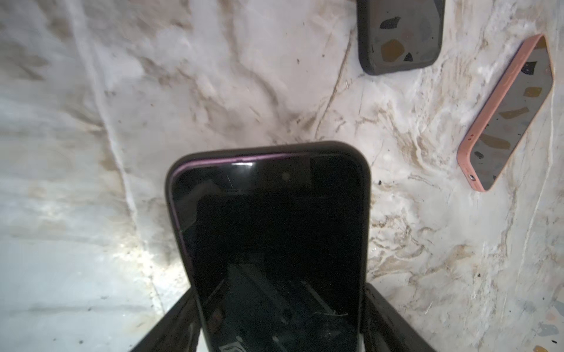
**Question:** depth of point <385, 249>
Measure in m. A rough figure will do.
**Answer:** About 0.19 m.

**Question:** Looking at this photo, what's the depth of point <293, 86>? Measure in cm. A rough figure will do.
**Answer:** 13 cm from the camera.

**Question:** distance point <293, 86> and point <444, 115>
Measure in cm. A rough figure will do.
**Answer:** I'd say 16 cm.

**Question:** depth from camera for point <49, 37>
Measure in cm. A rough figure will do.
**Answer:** 8 cm.

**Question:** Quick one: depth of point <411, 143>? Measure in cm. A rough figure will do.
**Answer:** Estimated at 18 cm.

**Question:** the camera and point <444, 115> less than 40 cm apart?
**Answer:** yes

